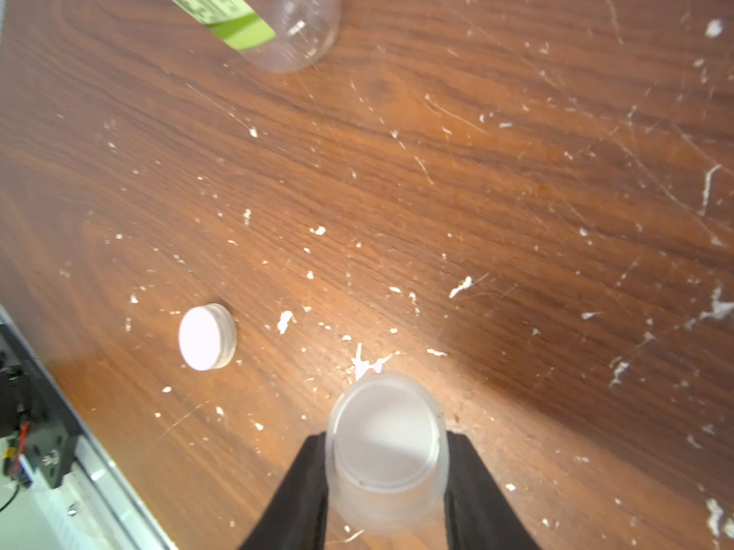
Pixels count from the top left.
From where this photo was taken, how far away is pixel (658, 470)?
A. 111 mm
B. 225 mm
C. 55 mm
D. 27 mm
A
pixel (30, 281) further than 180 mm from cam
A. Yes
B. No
A
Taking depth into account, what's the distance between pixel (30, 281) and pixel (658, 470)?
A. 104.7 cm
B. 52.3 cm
B
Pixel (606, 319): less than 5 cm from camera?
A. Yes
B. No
B
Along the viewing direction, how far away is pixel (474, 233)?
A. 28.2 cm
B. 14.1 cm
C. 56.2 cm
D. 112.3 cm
B
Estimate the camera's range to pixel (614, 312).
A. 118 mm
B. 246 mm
A
